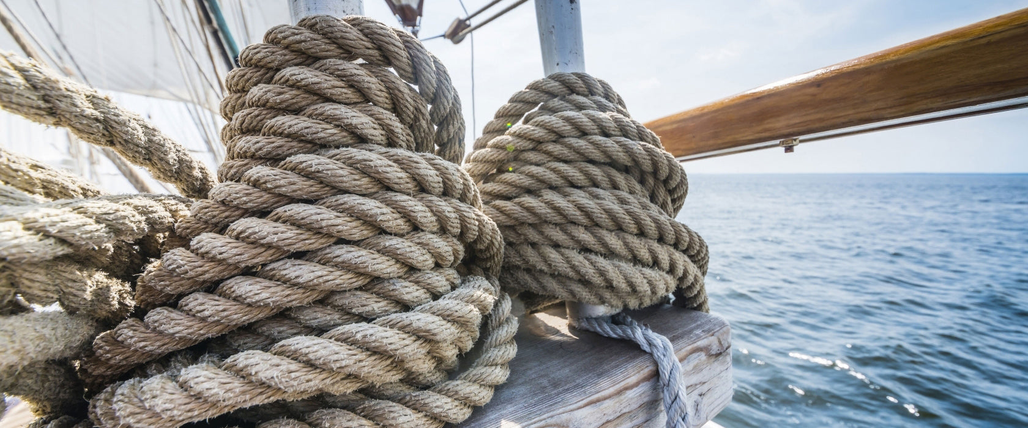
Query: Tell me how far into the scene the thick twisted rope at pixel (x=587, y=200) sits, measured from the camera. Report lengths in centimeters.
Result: It's 60.1 centimetres away.
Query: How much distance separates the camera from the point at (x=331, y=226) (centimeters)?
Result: About 43.6 centimetres.
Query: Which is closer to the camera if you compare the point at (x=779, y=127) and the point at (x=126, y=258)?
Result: It's the point at (x=126, y=258).
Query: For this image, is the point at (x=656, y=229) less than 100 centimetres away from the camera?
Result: yes
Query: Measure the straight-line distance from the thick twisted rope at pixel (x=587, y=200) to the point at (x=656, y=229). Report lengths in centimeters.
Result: Estimated: 9.4 centimetres.
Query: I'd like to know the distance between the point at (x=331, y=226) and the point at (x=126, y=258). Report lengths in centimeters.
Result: About 17.4 centimetres.
